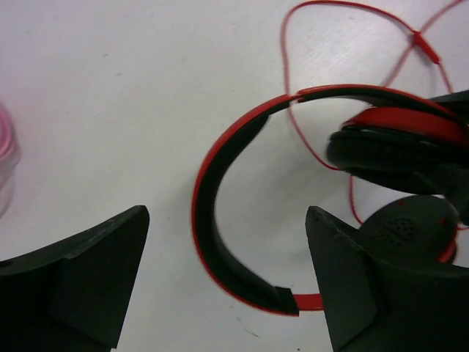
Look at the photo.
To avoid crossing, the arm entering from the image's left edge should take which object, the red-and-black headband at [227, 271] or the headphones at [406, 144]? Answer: The red-and-black headband.
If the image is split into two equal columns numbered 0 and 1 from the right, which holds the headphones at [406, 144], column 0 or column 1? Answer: Column 0.
